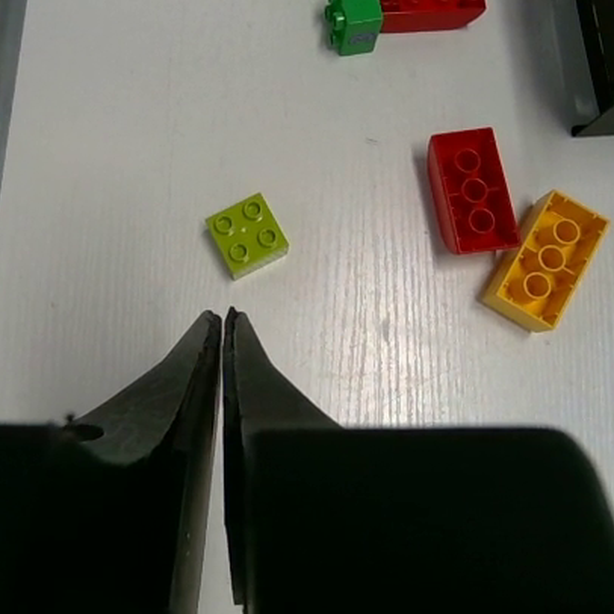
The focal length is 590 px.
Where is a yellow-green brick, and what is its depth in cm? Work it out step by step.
Location: (248, 235)
Endpoints: (233, 206), (262, 264)
Size in the image = √((262 - 233)² + (264 - 206)²) = 65 px
Physical size ≈ 3.3 cm
Depth = focal length × physical size / size in the image = 590 × 3.3 / 65 = 30.0 cm
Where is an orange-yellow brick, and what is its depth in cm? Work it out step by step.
Location: (545, 259)
Endpoints: (512, 321), (579, 201)
Size in the image = √((579 - 512)² + (321 - 201)²) = 137 px
Physical size ≈ 6.9 cm
Depth = focal length × physical size / size in the image = 590 × 6.9 / 137 = 29.7 cm
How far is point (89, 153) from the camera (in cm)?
32.7
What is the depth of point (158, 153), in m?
0.33
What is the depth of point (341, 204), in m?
0.32
